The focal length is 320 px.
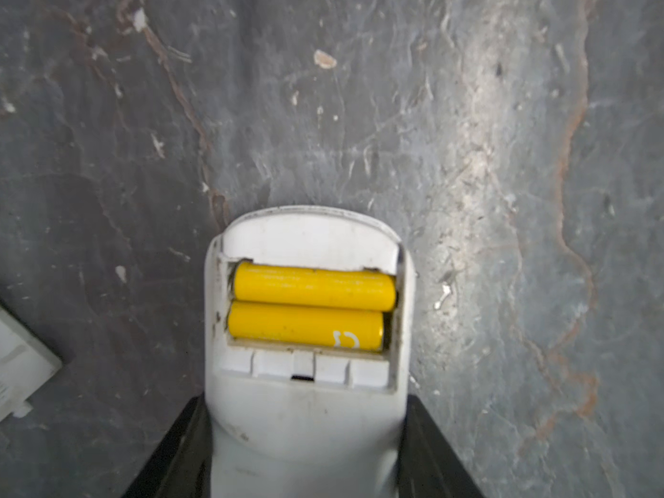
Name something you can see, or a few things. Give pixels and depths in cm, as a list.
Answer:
- white plastic remote control (305, 414): 8.3 cm

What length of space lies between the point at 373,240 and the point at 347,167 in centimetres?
2.5

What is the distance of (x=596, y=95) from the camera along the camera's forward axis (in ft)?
0.31

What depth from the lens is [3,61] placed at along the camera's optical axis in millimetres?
86

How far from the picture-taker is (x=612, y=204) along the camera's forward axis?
0.332ft

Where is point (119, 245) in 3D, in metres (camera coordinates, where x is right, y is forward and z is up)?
(-0.069, 0.097, 0.001)

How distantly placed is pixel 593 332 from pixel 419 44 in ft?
0.32

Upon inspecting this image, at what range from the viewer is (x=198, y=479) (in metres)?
0.08

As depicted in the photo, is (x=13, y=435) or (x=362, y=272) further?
(x=13, y=435)

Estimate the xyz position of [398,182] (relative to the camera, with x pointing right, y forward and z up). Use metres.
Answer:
(0.019, 0.097, 0.019)

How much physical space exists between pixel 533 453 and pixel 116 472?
0.479 feet

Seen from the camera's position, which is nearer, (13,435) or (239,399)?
(239,399)

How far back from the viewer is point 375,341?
0.279 feet

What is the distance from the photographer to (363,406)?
8.3cm

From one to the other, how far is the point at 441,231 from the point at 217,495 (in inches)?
3.72

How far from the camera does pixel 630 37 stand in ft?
0.30

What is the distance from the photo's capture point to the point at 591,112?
0.314 ft
